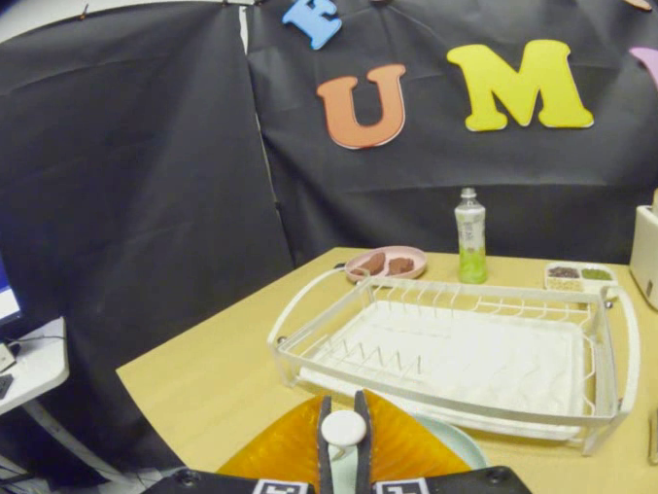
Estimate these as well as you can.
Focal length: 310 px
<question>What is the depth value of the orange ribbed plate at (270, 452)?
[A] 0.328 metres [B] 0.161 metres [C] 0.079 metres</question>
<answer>C</answer>
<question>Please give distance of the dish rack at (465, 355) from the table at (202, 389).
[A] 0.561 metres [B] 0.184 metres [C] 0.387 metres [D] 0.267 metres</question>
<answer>C</answer>
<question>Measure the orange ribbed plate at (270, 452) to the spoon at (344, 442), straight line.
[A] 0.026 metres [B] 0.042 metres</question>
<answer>A</answer>
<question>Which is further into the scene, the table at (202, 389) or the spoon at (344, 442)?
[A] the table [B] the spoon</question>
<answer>A</answer>
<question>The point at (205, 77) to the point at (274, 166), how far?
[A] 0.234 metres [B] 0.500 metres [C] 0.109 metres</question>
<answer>B</answer>
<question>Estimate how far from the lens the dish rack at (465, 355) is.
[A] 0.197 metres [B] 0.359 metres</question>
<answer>B</answer>
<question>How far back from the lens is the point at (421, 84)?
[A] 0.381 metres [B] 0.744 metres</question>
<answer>B</answer>
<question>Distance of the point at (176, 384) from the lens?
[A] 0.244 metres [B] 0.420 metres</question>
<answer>B</answer>
